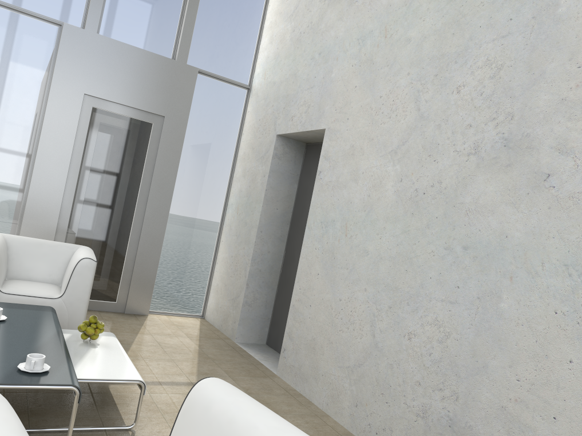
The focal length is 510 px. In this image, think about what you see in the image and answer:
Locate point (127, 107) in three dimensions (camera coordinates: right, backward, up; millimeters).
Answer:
(-1651, -5137, 1124)

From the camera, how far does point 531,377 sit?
2318mm

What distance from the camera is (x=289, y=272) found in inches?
198

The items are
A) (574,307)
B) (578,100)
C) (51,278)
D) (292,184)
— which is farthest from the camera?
(292,184)

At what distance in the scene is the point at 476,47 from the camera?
296 centimetres

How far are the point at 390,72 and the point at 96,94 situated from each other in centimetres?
294

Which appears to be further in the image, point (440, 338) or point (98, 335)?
point (98, 335)

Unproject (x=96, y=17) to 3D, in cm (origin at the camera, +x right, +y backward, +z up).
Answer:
(-188, -491, 194)

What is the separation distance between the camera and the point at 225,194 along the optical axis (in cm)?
583

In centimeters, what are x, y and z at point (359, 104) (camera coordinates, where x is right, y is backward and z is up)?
(52, -390, 88)

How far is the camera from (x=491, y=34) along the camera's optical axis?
289 centimetres

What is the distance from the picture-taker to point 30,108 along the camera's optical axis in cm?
480

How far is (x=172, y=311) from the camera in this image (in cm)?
564

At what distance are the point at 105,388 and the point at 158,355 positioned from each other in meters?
0.90

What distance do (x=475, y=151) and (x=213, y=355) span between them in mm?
2812

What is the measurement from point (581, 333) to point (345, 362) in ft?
5.42

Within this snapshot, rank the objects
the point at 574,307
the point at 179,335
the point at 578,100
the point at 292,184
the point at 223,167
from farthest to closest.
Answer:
the point at 223,167
the point at 292,184
the point at 179,335
the point at 578,100
the point at 574,307

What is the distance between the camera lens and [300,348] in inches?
157

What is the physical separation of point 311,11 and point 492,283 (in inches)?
133

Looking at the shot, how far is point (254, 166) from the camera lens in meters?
5.36

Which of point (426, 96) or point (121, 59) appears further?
point (121, 59)

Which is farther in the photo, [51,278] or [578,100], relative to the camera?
[51,278]

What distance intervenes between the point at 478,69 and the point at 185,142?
345 cm
